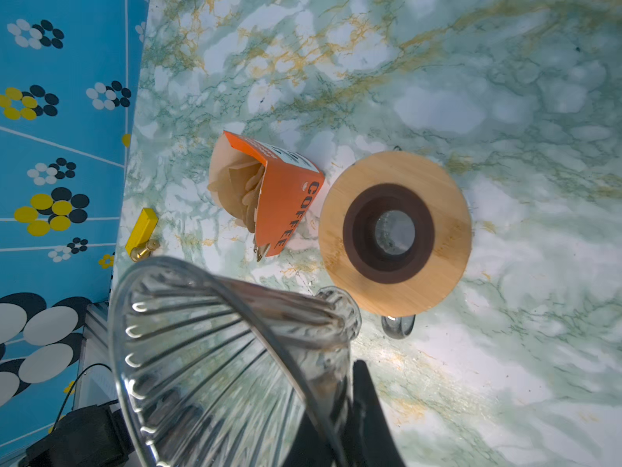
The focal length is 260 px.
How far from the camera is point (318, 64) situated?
1.022ft

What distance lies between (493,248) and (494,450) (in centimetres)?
17.0

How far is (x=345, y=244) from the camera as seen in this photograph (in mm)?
178

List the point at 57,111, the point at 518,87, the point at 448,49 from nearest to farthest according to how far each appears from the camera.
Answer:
the point at 518,87 → the point at 448,49 → the point at 57,111

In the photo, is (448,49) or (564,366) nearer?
(564,366)

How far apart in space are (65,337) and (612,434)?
0.887 m

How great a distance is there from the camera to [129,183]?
54.9 cm

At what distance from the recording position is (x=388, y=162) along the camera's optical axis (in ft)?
0.530

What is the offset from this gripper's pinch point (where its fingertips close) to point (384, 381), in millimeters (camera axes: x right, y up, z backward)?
(70, -100, -180)

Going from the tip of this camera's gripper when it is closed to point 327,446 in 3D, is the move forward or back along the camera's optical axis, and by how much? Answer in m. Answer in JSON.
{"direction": "back", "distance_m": 0.034}

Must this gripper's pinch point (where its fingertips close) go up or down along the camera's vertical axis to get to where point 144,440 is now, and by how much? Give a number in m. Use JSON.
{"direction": "down", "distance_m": 0.037}

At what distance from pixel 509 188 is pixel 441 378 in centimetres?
17.8

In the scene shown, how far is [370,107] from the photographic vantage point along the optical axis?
10.90 inches

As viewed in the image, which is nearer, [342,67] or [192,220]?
[342,67]

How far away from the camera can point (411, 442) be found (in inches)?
10.27

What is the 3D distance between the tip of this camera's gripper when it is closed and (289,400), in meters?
0.074

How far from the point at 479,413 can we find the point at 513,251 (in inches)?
5.62

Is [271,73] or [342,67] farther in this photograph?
[271,73]

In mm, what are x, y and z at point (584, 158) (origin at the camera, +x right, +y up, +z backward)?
(216, 56, -181)

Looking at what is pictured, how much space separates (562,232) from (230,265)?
0.385 meters

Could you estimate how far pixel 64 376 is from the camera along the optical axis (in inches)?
25.93

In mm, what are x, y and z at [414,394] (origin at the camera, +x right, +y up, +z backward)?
(107, -153, -258)

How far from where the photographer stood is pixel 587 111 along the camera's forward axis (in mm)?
179

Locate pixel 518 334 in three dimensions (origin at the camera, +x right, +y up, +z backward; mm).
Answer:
(180, -82, -209)

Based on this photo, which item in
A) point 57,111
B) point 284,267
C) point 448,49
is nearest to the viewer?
point 448,49

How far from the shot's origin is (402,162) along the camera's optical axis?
0.513 ft

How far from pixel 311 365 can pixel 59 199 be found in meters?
0.678
